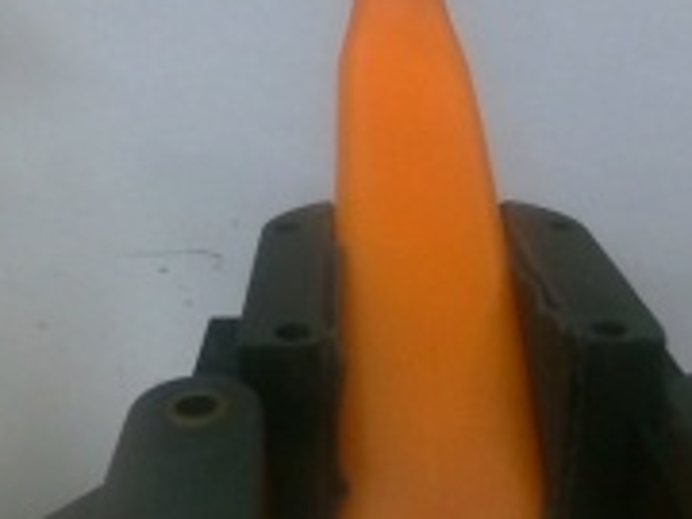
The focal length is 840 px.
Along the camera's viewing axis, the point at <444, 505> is 8.2 cm out.
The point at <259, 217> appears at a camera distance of 24.2 cm.
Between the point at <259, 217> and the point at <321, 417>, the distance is 16.5 cm.
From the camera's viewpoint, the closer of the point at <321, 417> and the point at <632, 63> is the point at <321, 417>.
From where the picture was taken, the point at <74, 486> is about 19.1 cm away.
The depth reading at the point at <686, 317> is 21.2 cm.
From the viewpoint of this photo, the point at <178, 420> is 7.1 cm away.
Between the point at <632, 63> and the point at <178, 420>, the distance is 24.9 cm.
